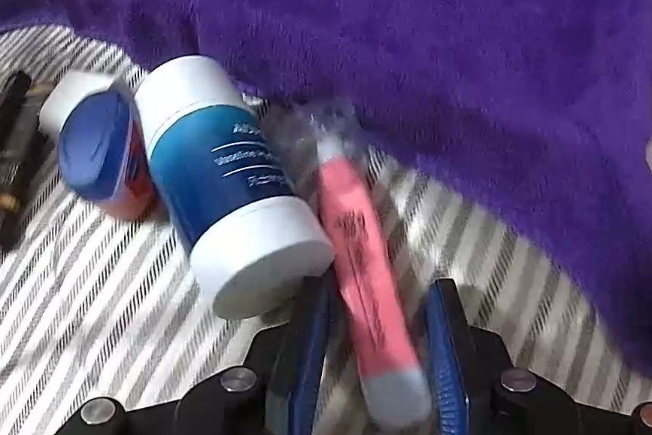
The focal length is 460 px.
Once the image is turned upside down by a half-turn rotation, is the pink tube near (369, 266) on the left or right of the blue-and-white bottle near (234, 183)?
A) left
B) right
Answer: A)
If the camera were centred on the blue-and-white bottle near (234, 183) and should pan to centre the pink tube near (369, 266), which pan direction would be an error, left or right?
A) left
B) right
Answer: A)
